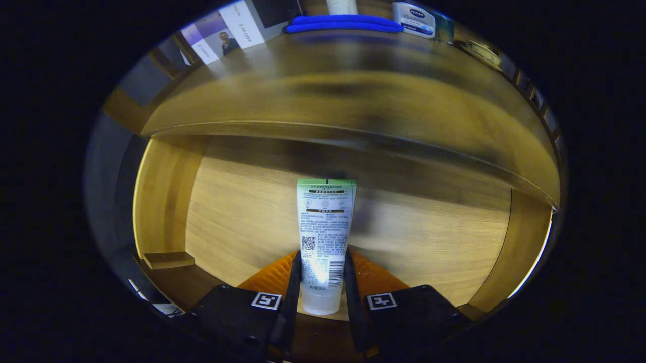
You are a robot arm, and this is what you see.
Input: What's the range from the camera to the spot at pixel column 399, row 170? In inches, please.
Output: Approximately 6.6 in
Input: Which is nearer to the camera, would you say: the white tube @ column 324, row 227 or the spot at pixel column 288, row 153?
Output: The white tube @ column 324, row 227
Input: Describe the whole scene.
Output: A gripper with black and orange fingers is positioned around a white and green tube, over an open wooden drawer. Above the drawer is a wooden surface with a bright blue object, a white and blue item and some printed items along its far side. The view is rounded, with dark edges all around.
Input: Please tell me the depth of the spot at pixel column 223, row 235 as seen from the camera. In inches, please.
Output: Approximately 7.1 in
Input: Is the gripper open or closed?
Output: Partly open, around a tube
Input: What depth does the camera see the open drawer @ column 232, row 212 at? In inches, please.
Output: Approximately 7.3 in
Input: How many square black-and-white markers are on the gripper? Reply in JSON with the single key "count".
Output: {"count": 2}
